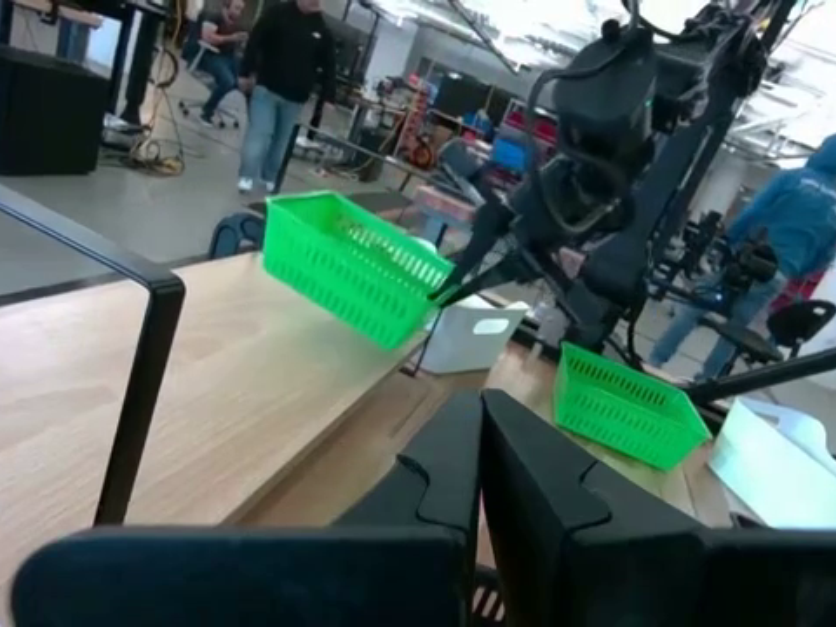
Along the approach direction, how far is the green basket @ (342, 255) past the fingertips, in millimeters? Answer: 340 mm
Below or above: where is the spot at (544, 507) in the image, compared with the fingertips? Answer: Below
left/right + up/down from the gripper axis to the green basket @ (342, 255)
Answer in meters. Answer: Left 0.087 m; down 0.049 m
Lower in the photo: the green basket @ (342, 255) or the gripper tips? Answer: The gripper tips
